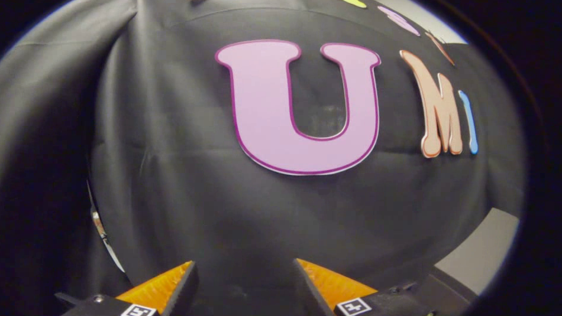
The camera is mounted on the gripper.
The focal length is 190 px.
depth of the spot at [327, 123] Maybe 32.8 centimeters.
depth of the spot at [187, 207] Maybe 29.1 centimeters.
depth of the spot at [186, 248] Maybe 28.4 centimeters.
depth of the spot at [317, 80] Maybe 31.6 centimeters.
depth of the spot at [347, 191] Maybe 34.4 centimeters.
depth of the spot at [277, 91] Maybe 31.1 centimeters.
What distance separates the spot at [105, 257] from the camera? 17.0 centimeters.
